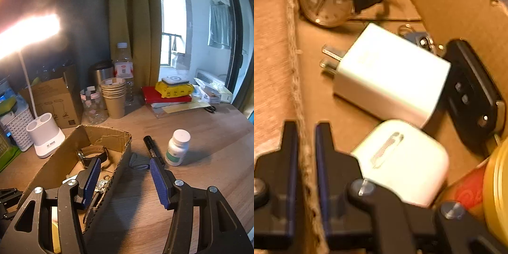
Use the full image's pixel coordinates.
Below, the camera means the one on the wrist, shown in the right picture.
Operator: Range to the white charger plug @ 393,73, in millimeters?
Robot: Roughly 155 millimeters from the viewpoint.
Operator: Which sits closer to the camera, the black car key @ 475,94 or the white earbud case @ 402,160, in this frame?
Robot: I'd say the white earbud case.
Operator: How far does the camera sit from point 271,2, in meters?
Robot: About 0.204 meters from the camera.
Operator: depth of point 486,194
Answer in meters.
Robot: Roughly 0.094 meters from the viewpoint.
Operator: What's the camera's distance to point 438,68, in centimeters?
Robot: About 16.6 centimeters.
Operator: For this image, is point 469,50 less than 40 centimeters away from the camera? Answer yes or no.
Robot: yes
